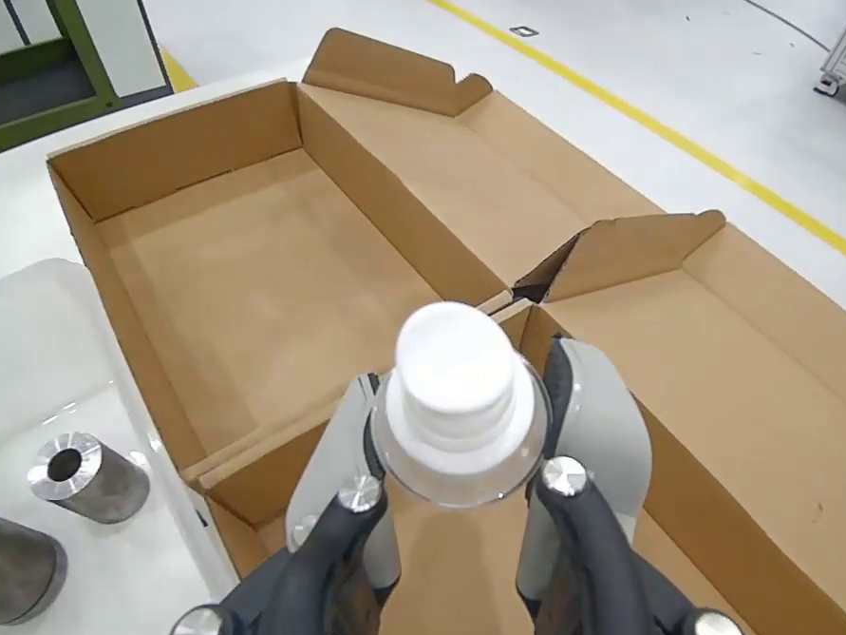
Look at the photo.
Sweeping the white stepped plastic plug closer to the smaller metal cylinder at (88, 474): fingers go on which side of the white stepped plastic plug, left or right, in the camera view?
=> right
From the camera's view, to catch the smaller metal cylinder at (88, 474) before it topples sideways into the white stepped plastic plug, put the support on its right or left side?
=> right
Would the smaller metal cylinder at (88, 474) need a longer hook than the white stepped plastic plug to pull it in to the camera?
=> yes
